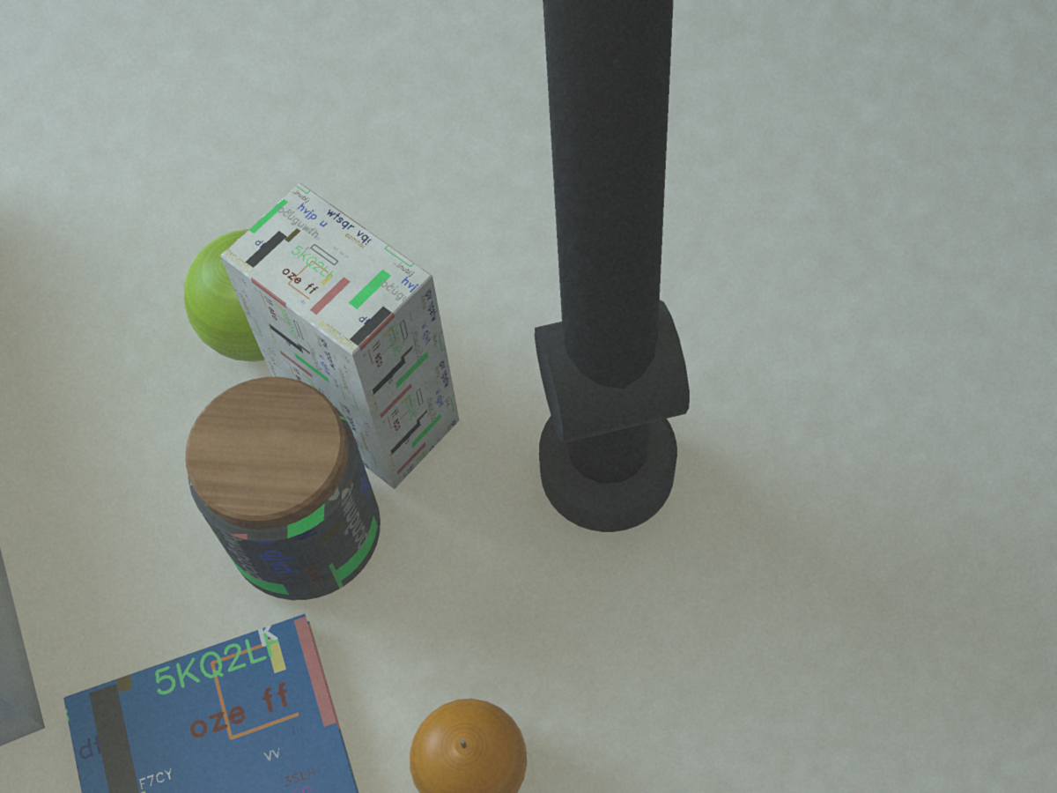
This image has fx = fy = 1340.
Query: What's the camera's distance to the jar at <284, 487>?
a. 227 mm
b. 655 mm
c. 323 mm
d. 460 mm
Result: b.
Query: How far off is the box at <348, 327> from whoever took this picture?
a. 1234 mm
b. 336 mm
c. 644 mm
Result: c.
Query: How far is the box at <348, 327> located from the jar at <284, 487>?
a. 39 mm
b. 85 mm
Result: b.
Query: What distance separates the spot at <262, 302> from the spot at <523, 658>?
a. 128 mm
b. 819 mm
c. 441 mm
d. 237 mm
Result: d.
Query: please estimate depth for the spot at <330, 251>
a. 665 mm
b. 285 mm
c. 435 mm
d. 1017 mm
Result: a.
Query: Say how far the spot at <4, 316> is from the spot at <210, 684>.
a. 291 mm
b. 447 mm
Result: a.
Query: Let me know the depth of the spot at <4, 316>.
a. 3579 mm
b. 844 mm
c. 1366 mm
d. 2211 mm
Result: b.
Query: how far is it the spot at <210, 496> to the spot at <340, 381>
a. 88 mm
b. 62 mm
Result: a.
